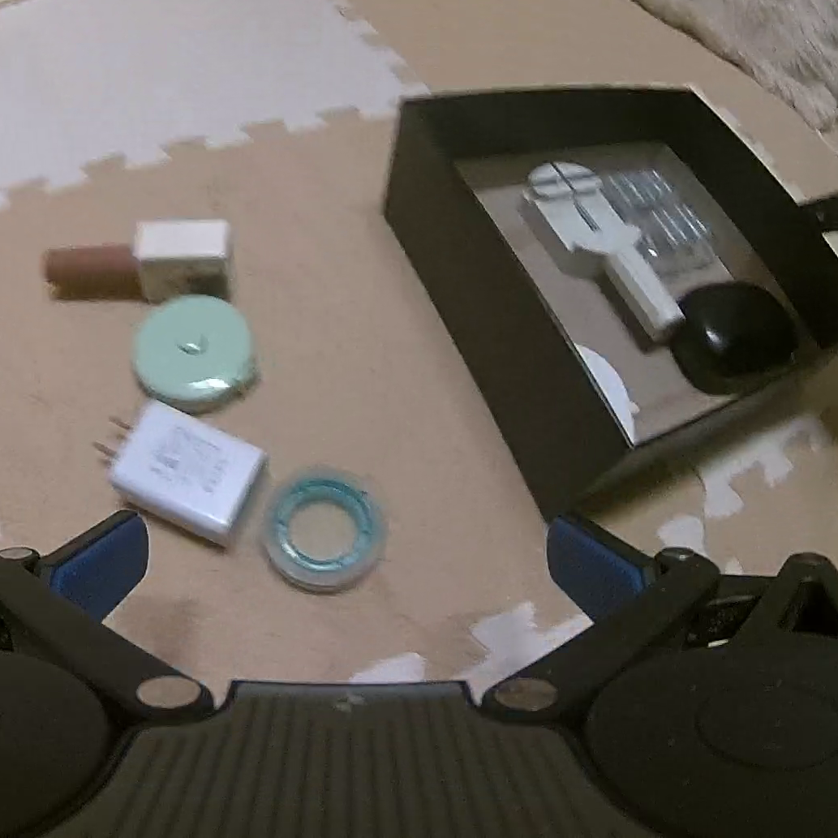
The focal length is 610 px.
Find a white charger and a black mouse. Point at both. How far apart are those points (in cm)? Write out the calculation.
White charger: pixel (186, 470), depth ≈ 20.2 cm
Black mouse: pixel (735, 336), depth ≈ 24.8 cm
Difference across the image ≈ 24.7 cm
Depth difference = 24.8 - 20.2 = 4.6 cm
Total distance = sqrt(difference across the image^2 + depth difference^2) = sqrt(24.7^2 + 4.6^2) = 25.1 cm
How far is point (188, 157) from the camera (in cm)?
31.3
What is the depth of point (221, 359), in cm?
23.6
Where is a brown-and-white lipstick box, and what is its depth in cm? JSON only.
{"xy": [142, 268], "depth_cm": 24.1}
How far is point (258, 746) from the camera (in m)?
0.052
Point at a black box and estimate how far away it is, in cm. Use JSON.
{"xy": [430, 237], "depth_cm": 25.8}
